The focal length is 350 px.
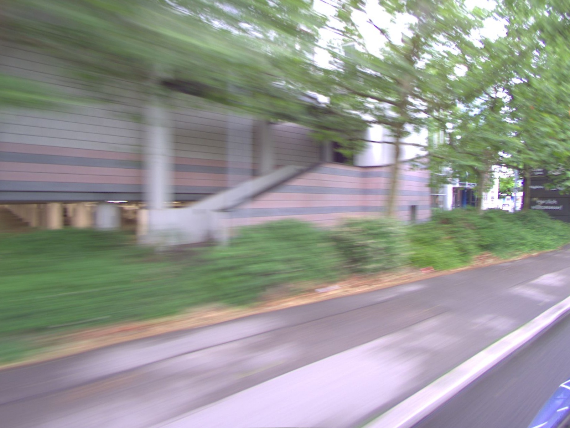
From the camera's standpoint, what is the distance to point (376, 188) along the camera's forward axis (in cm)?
1585

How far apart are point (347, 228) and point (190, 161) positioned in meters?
7.98

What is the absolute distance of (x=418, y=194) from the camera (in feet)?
62.7

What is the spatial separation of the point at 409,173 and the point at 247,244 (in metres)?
14.9

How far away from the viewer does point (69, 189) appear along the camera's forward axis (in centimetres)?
1074

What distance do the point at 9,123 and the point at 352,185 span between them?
12061 mm

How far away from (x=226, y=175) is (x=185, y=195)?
187 cm

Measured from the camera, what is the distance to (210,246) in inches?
179

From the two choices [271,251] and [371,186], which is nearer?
[271,251]

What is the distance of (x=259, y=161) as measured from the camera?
49.0 feet

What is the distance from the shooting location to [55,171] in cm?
1046

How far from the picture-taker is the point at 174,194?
12.9 meters

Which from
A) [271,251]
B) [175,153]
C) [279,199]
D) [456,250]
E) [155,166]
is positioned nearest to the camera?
[271,251]

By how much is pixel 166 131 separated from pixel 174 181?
1.74 metres

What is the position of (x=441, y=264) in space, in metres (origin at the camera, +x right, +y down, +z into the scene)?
(3.53, 1.08, 7.94)

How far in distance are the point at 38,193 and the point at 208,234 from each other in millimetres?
5017

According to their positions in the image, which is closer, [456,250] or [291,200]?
[456,250]

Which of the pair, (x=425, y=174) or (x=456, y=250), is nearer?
(x=456, y=250)

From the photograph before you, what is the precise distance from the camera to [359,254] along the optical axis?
21.3 feet

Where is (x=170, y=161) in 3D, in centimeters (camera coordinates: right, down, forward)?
(-410, -180, 1268)

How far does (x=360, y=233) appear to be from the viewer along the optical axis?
6.45 meters

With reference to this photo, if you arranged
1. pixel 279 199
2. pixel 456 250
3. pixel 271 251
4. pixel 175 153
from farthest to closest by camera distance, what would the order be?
pixel 175 153, pixel 279 199, pixel 456 250, pixel 271 251

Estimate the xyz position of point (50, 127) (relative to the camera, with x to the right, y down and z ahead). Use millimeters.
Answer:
(-6832, -2422, 10312)
